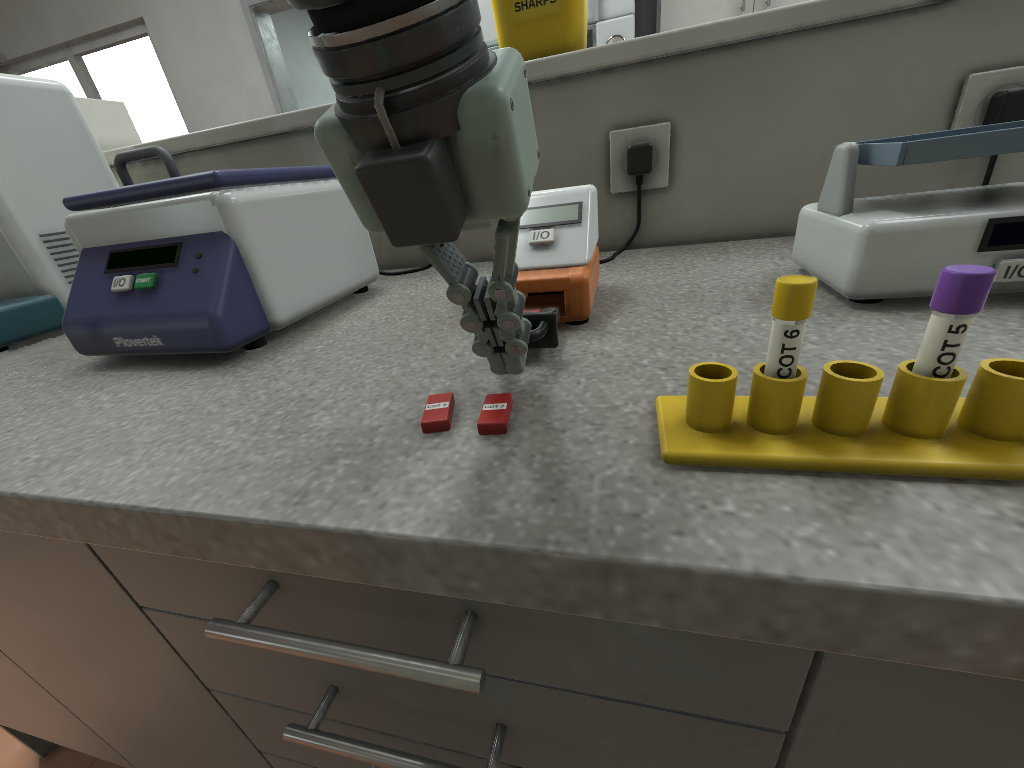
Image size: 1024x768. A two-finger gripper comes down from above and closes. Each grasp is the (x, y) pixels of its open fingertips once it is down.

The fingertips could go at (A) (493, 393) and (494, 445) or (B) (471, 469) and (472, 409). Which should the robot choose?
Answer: A

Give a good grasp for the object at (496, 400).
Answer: [[465, 419], [527, 414]]

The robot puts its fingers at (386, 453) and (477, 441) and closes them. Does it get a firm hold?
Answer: No

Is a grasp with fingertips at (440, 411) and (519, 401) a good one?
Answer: No

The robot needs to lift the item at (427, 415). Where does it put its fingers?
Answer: [[411, 418], [468, 411]]

